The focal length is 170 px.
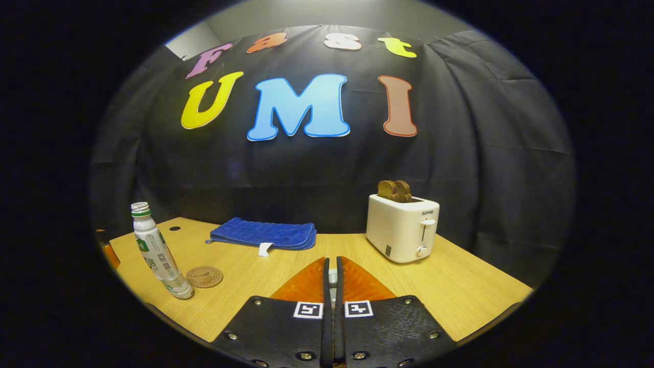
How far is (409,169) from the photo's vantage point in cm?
54.8

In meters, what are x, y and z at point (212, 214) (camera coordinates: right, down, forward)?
(-0.463, 0.118, 0.527)

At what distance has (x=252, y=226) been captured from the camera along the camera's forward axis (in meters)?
0.50

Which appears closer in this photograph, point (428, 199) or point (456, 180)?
point (456, 180)

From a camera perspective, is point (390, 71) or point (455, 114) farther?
point (390, 71)

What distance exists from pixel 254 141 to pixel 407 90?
0.65m

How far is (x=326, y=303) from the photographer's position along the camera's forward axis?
7.1 centimetres

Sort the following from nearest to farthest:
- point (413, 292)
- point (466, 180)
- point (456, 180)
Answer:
point (413, 292), point (466, 180), point (456, 180)

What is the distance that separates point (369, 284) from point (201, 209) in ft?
2.31

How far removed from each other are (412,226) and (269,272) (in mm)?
318

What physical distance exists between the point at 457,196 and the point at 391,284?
46.2cm

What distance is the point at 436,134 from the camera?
1.747ft

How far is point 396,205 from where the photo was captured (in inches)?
12.84

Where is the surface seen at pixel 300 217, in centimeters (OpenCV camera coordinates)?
(-9.5, 11.4, 54.9)

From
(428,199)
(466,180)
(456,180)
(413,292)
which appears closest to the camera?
(413,292)

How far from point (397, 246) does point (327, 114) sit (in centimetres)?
48.2

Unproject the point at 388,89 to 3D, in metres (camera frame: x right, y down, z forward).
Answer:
(0.241, -0.449, 0.501)

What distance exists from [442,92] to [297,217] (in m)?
0.88

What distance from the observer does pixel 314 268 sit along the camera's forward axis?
0.12m

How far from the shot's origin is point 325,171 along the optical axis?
0.52m

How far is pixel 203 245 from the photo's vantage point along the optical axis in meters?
0.36

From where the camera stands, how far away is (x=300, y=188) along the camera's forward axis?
0.53 meters

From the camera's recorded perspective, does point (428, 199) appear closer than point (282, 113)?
No
